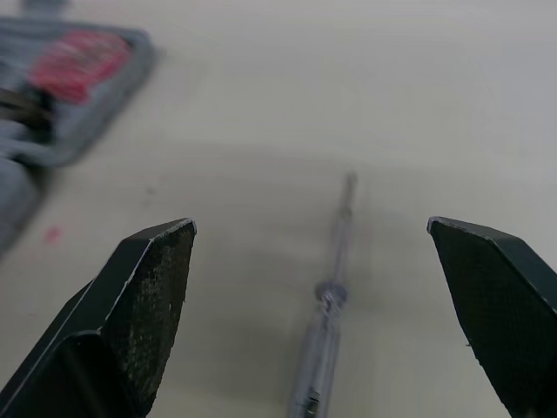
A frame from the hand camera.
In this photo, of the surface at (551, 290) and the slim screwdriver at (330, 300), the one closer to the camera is the surface at (551, 290).
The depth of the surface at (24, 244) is 16.7 centimeters.
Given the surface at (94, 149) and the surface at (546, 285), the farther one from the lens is the surface at (94, 149).
